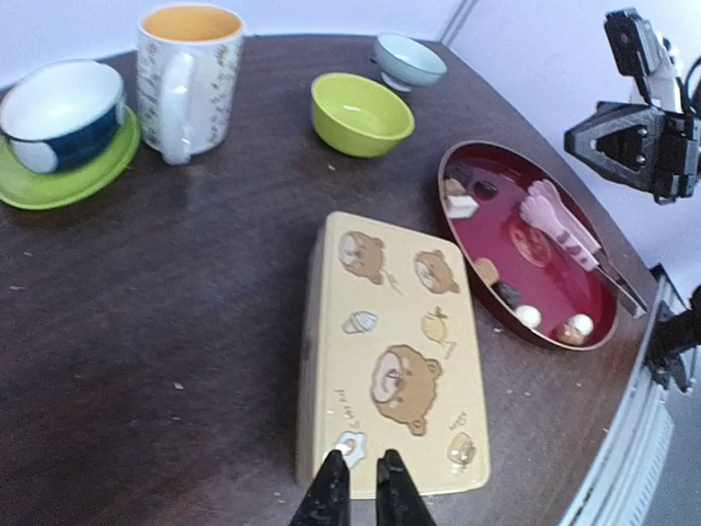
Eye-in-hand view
Taking depth into account, the spot at (586, 19) and the spot at (52, 347) are 91.6 centimeters apart.
Taking depth into account, the spot at (117, 58) and the spot at (428, 426) are 52.6 centimeters apart.
Taking depth into account, the spot at (544, 57) and the spot at (161, 250) are 78.6 centimeters apart.
Measured from the camera, the spot at (161, 250) is 25.4 centimeters away.
By my estimate, the spot at (586, 19) is 51.2 centimeters from the camera.
The spot at (117, 58) has a depth from the camera of 34.6 centimeters.
The spot at (352, 281) is at a depth of 24.1 centimeters.
The camera depth at the spot at (52, 347) is 18.7 centimeters.
